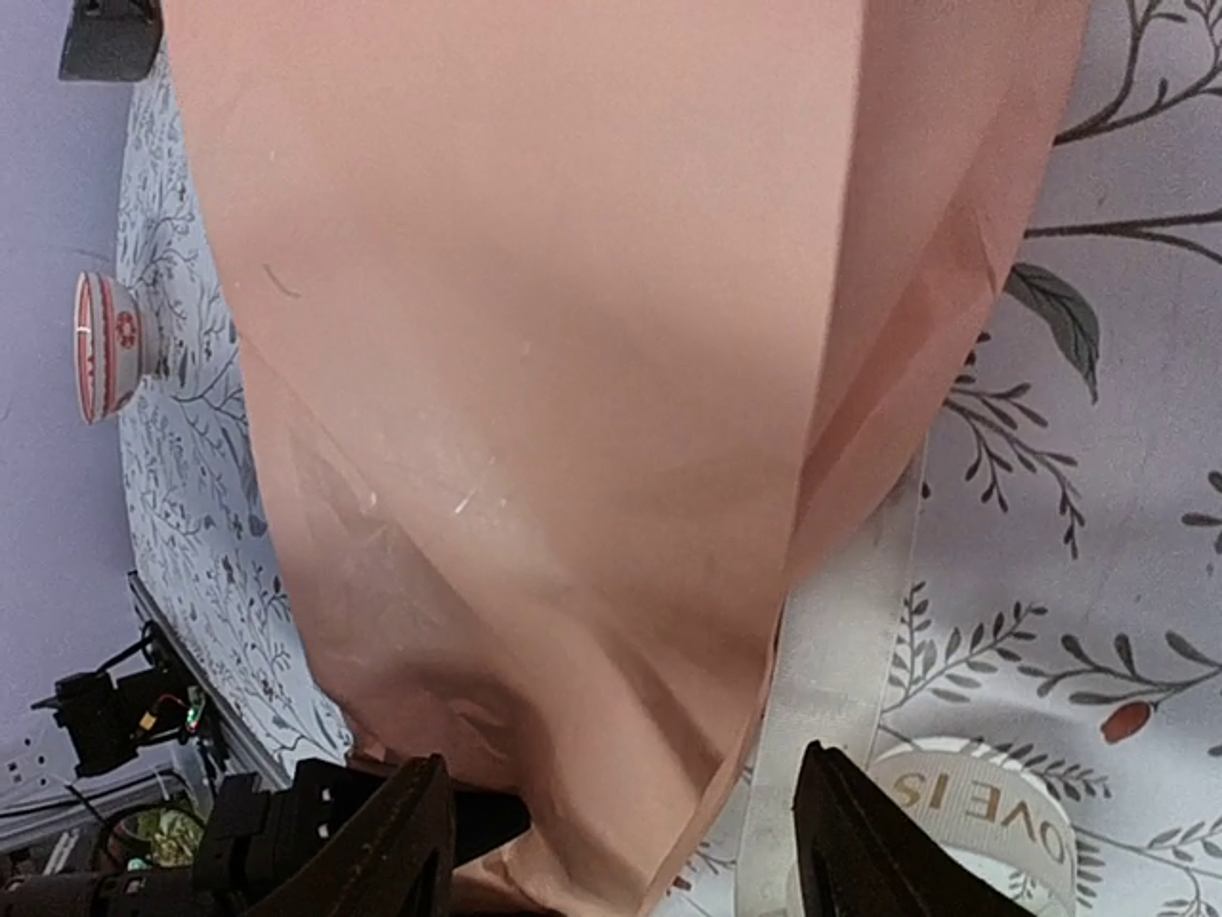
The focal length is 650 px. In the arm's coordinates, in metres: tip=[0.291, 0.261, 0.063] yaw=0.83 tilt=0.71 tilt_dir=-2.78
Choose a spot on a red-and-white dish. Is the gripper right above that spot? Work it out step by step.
Red-and-white dish: at (117, 339)
Spot straight below the gripper: (774, 661)
Offset right in the picture ≈ -0.432 m
Offset up in the picture ≈ 0.102 m
Picture right, in the arm's axes = (cos(yaw), sin(yaw)) = (cos(0.83), sin(0.83)) = (0.675, 0.738)
Picture up, in the arm's axes = (-sin(yaw), cos(yaw)) = (-0.738, 0.675)
Move = offset right × picture right + offset up × picture up = -0.432 × (0.675, 0.738) + 0.102 × (-0.738, 0.675) = (-0.367, -0.250) m
New position = tip + move = (0.291, 0.261) + (-0.367, -0.250) = (-0.076, 0.011) m
Length of the move = √((-0.367)² + (-0.250)²) = 0.444 m
Lined up (within 0.02 m)? 0.444 ≥ 0.02, so no
